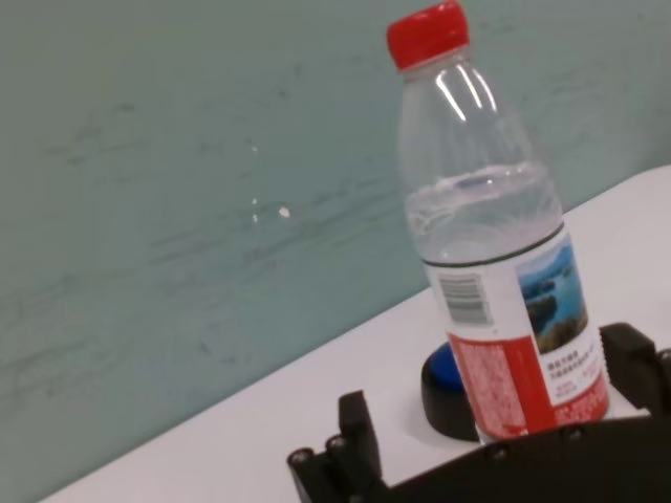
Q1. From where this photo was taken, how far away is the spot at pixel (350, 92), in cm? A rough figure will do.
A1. Somewhere near 55 centimetres.

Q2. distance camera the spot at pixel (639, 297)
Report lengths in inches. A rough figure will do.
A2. 18 inches.

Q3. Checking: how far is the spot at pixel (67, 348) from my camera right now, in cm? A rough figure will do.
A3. Close to 47 centimetres.

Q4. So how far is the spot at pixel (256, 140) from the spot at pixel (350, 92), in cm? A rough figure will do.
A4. Close to 10 centimetres.

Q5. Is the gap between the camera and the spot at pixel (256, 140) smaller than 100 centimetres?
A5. yes

